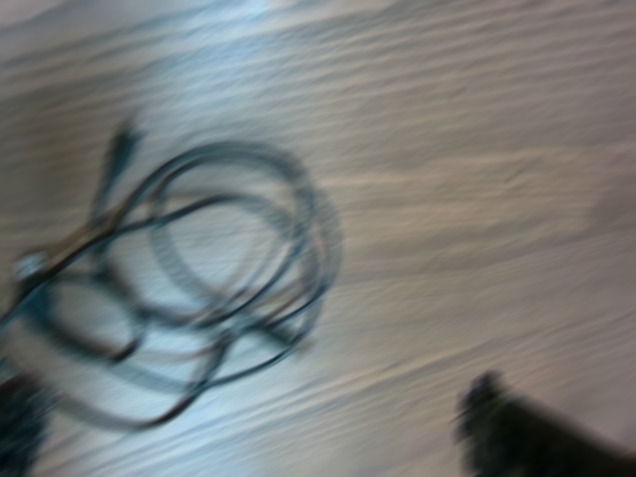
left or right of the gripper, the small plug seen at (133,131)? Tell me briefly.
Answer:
The small plug seen at (133,131)? left.
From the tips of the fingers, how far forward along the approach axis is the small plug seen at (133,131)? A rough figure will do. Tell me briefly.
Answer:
Approximately 18 cm.
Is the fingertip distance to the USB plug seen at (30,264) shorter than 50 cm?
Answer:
Yes
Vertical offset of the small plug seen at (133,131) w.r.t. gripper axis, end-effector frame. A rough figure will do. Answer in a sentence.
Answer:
Moving 2 cm up aligns it.
